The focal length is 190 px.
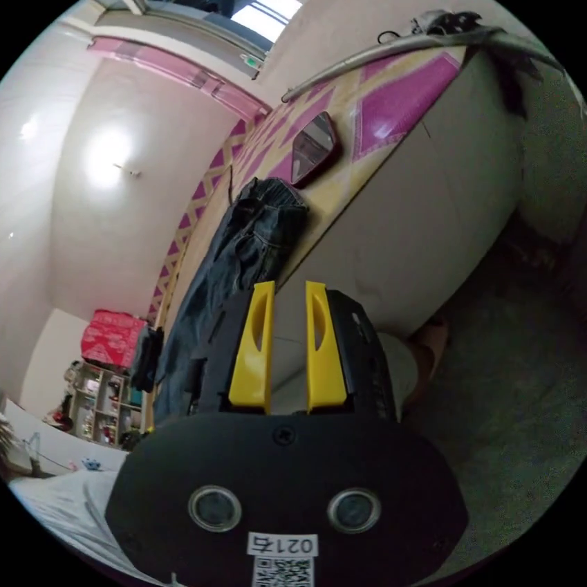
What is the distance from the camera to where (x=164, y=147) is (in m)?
1.19

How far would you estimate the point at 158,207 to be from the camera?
1534 millimetres

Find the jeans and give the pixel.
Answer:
[240, 258]

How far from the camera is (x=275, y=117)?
753 mm

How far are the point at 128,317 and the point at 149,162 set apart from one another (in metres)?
2.10

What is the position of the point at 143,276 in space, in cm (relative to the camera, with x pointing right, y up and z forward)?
(-181.6, 19.4, 194.0)

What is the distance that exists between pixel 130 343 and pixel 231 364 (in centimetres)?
294.9

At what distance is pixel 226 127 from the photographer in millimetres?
1253

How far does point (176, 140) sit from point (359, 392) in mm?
2053

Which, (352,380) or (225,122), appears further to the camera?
(225,122)

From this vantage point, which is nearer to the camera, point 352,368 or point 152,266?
point 352,368

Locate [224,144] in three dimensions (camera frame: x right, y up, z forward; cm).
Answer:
(-60.6, 130.1, 134.9)

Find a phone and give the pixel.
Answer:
(313, 148)

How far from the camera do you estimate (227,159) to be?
1441mm

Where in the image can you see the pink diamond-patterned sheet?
(393, 99)

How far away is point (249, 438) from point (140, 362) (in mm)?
1095

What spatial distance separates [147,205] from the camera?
1.47 metres

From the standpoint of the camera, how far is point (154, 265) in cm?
191.1

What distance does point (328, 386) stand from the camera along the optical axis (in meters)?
0.07

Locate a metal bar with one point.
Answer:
[386, 50]

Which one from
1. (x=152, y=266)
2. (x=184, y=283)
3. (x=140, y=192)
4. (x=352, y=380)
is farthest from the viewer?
(x=152, y=266)
